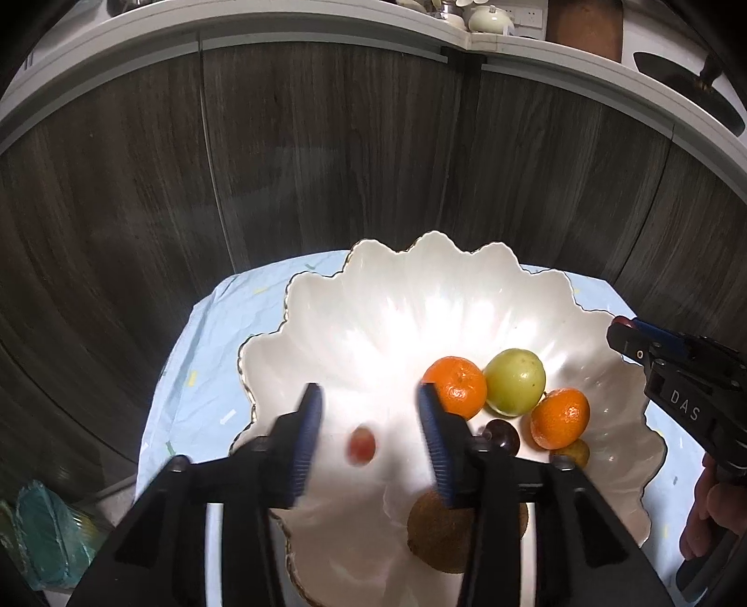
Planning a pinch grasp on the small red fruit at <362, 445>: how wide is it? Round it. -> It's about 0.02m across.
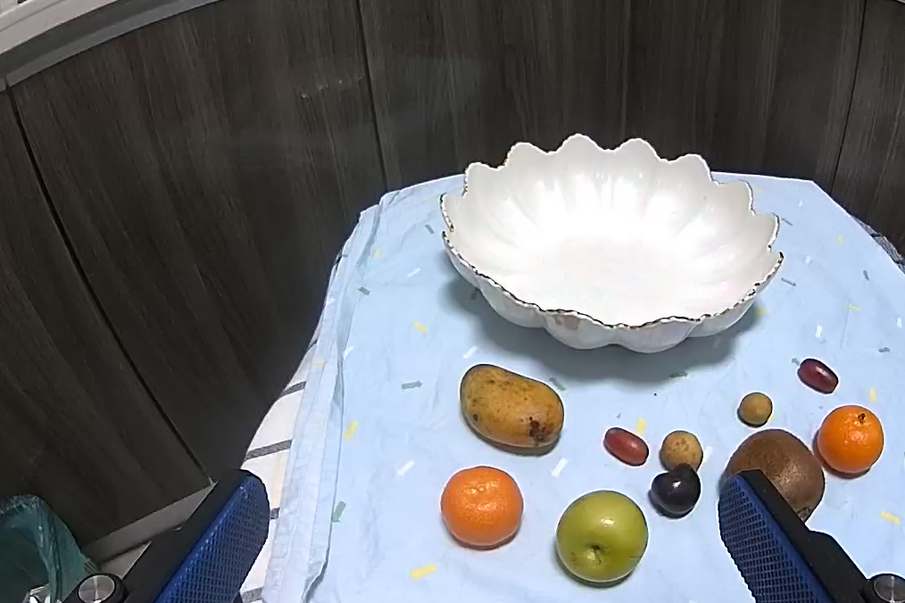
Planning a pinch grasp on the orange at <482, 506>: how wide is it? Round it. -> It's about 0.04m across.
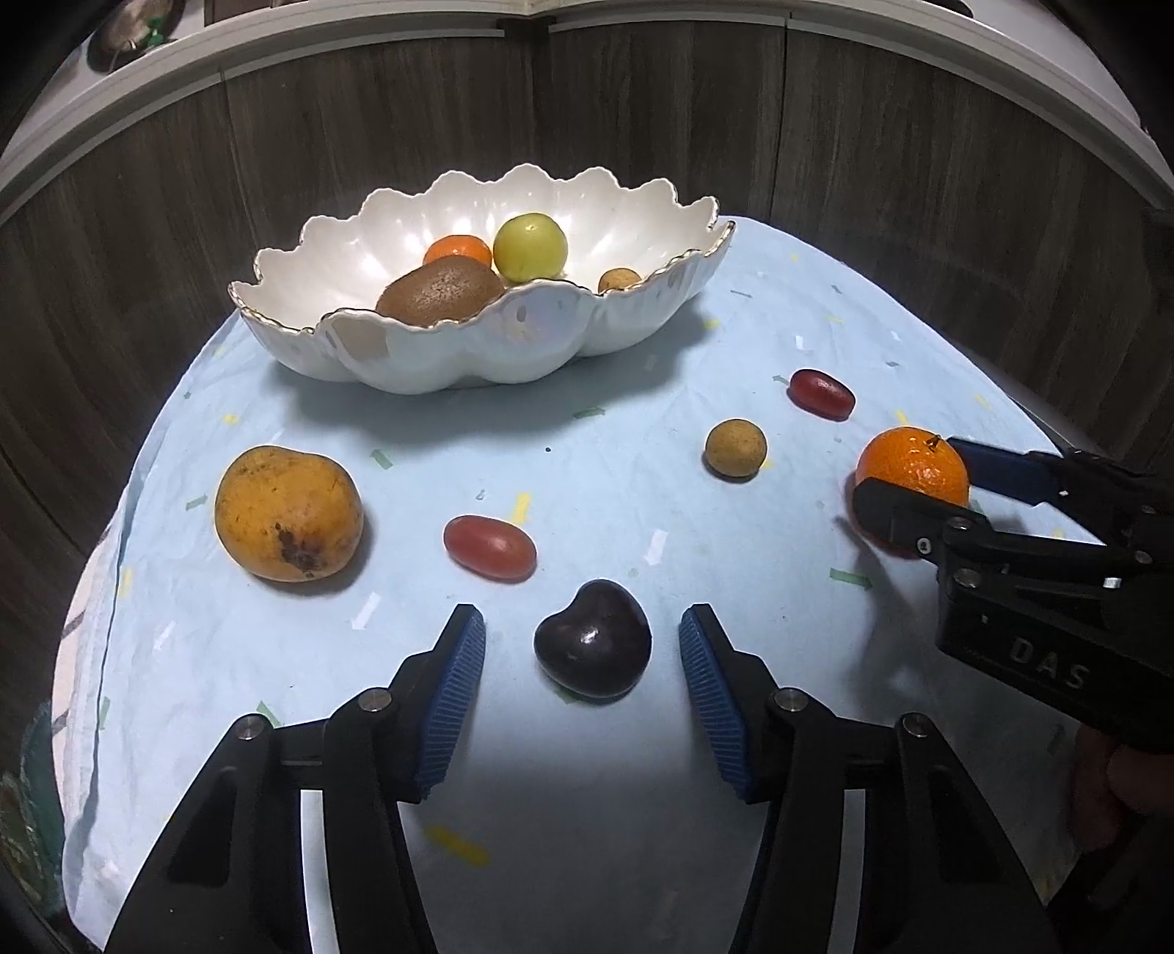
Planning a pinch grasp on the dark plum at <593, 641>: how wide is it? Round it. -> It's about 0.03m across.
